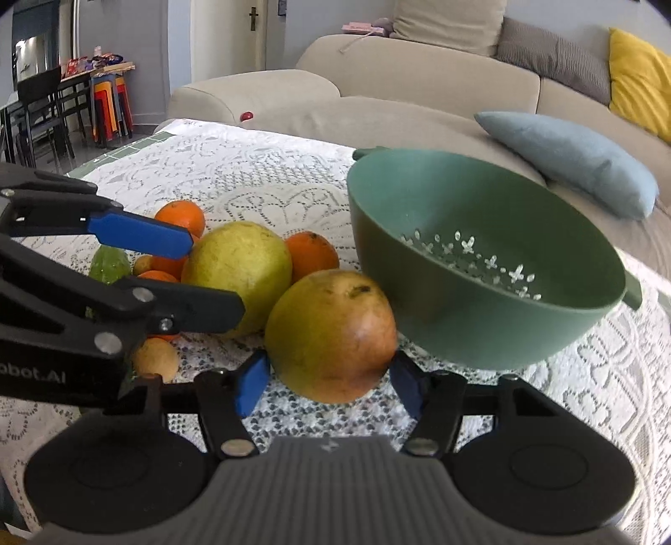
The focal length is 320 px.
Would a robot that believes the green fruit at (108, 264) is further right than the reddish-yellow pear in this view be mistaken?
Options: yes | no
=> yes
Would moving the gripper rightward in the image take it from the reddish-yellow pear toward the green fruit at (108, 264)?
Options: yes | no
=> no
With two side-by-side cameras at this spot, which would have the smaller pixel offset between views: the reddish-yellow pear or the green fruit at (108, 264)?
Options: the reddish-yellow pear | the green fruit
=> the green fruit
